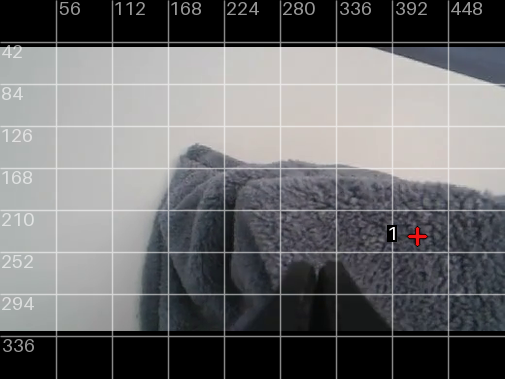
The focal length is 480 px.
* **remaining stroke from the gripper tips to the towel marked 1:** 3 centimeters.
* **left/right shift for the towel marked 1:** 3 centimeters to the right.
